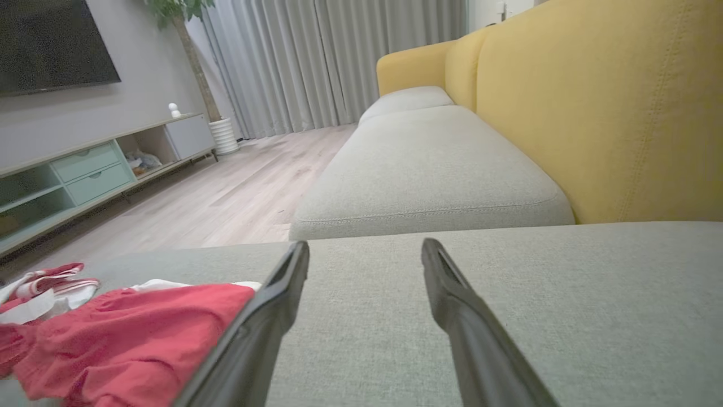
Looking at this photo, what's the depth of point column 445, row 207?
about 51.0 cm
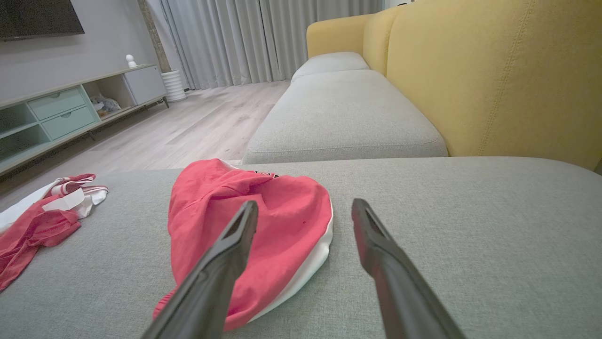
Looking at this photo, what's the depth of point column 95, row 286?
about 26.4 cm
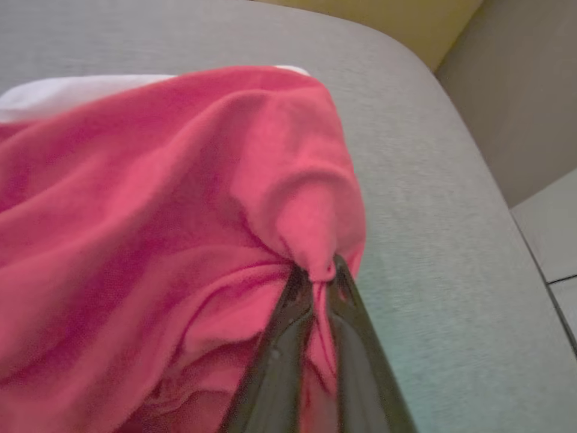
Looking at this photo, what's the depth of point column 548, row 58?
about 34.0 cm
